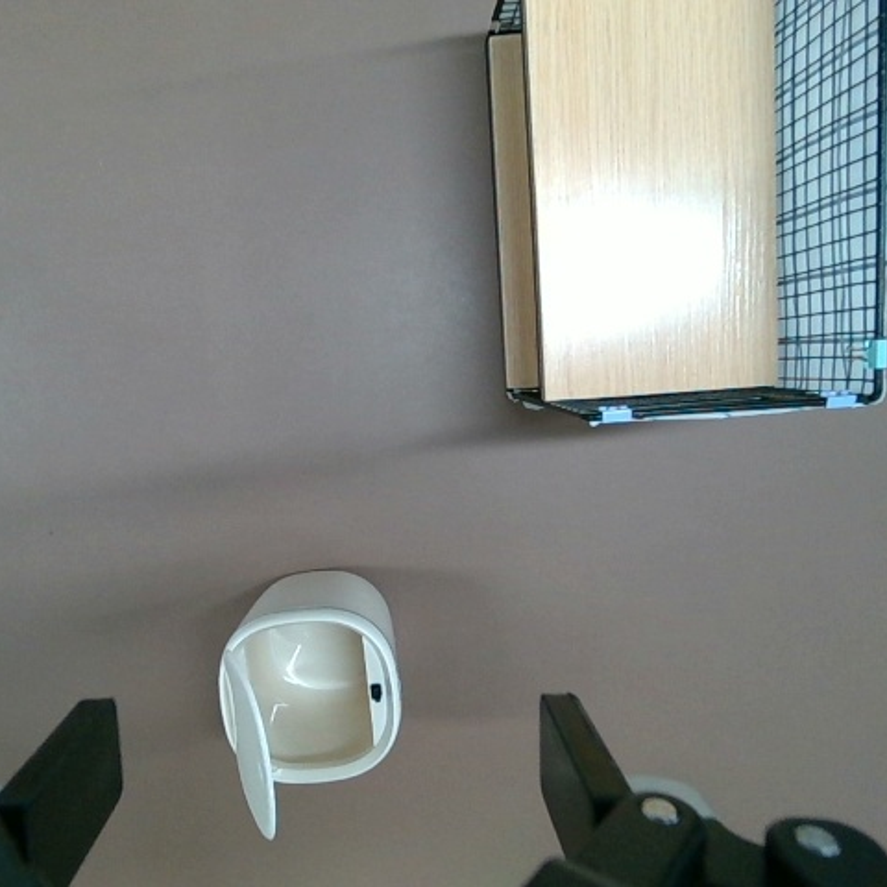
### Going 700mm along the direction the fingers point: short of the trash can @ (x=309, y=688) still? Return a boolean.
false

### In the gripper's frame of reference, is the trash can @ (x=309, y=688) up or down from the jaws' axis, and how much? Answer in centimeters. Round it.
17cm down

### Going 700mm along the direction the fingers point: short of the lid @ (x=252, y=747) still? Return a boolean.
false

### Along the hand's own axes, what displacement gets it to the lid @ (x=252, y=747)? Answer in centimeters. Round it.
8cm left, 20cm down, 32cm forward

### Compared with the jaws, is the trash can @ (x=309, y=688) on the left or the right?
left

